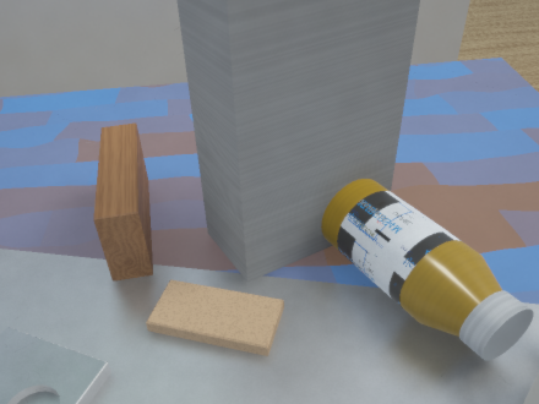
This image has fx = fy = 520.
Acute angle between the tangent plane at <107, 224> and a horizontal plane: 89°
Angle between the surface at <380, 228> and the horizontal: 35°
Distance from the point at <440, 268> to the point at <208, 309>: 116 millimeters
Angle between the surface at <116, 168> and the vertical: 90°
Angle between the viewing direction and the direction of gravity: 54°
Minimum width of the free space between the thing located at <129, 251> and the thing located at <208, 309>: 17 millimeters
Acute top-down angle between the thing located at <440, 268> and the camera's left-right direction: 58°
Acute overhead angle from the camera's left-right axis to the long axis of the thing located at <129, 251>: 78°
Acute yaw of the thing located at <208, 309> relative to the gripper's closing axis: 18°
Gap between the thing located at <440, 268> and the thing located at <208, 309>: 44 millimeters
